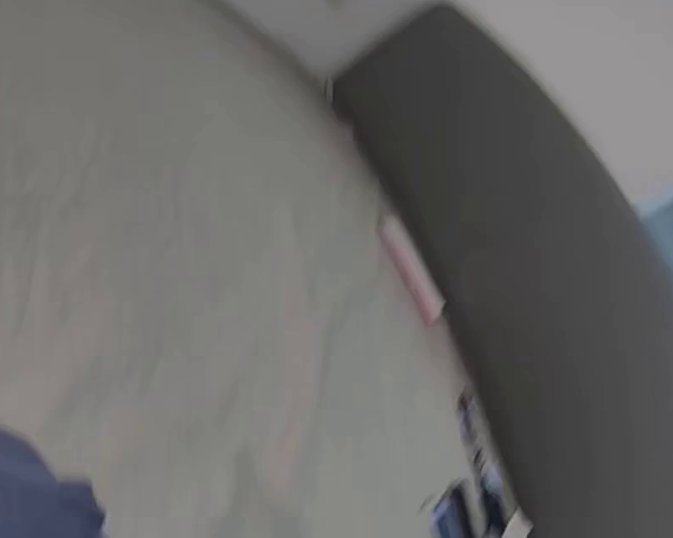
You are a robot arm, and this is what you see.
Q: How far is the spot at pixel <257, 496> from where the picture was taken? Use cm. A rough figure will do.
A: Close to 27 cm.
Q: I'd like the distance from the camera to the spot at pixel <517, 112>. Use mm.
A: The spot at pixel <517, 112> sits about 1138 mm away.
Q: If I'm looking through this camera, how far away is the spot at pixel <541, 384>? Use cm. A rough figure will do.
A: About 91 cm from the camera.
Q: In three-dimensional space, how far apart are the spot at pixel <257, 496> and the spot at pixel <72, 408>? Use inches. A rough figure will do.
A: approx 5 in
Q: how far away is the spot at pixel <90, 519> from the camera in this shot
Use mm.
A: The spot at pixel <90, 519> sits about 160 mm away.
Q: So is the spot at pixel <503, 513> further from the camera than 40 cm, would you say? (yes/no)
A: Yes
